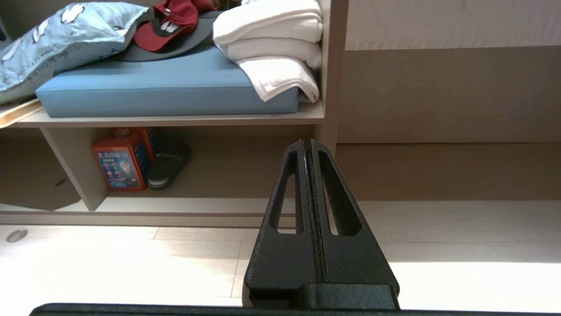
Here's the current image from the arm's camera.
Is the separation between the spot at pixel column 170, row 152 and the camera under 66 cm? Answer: no
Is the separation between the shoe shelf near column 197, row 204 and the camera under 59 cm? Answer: no
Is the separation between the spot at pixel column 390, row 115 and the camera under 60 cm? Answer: no
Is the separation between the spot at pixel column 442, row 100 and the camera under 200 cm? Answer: yes
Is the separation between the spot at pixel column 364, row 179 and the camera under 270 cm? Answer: yes
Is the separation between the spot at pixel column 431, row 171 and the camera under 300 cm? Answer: yes
